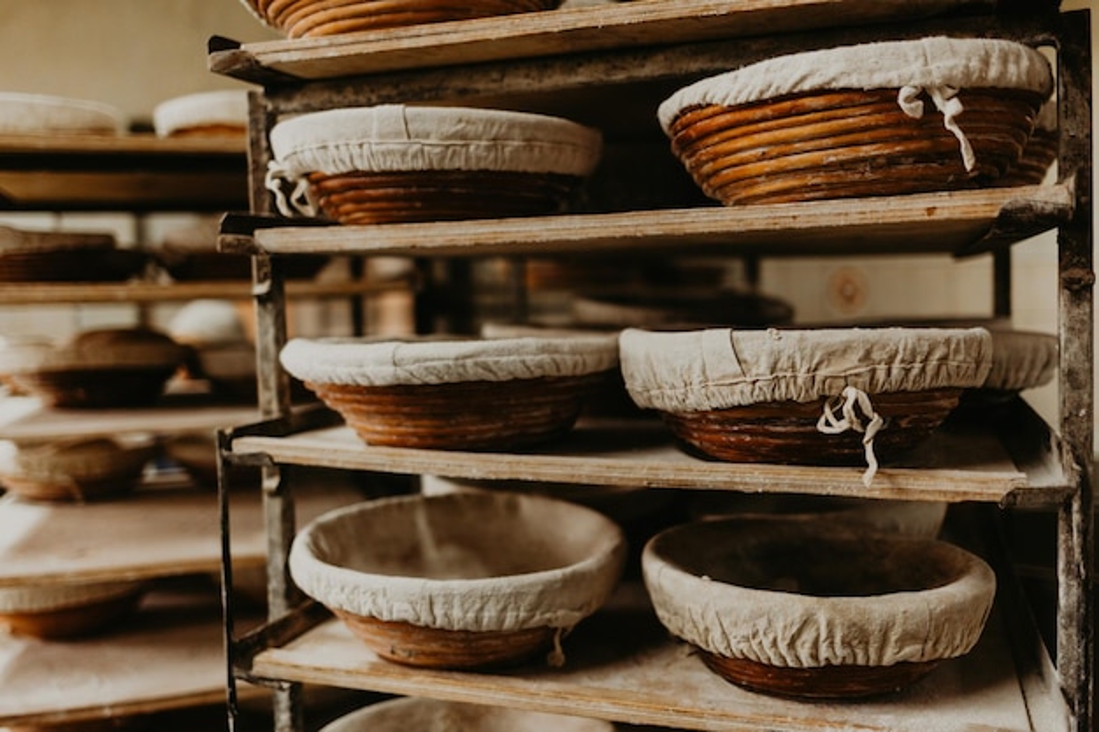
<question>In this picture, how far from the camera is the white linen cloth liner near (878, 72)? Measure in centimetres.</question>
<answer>About 91.2 centimetres</answer>
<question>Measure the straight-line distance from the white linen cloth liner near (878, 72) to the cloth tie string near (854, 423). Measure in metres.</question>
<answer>About 0.215 metres</answer>
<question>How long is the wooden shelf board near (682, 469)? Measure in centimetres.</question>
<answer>About 56.5 centimetres</answer>
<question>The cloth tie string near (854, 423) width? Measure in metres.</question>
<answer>About 0.034 metres</answer>
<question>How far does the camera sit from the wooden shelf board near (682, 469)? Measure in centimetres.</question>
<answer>About 99.9 centimetres</answer>
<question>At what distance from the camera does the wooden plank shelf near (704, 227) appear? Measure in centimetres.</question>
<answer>About 97.8 centimetres</answer>
